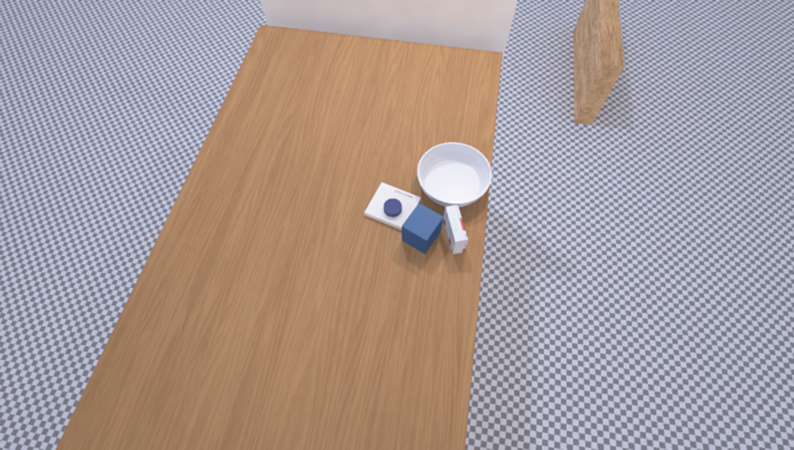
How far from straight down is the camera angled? 28°
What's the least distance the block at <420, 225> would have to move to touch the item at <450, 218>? 9mm
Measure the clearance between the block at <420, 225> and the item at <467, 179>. 33mm
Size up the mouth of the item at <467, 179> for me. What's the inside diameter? 133mm
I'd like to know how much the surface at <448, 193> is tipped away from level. 0°
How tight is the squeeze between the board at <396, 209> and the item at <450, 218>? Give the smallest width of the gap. 56mm
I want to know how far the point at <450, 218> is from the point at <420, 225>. 55mm
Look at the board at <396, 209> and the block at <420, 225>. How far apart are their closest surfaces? 5mm
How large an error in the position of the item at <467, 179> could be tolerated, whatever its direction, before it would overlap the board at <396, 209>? 12mm
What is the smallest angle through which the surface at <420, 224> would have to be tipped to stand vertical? 90°
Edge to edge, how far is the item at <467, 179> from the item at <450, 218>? 9mm
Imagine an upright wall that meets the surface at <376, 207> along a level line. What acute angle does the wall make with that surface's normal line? 0°
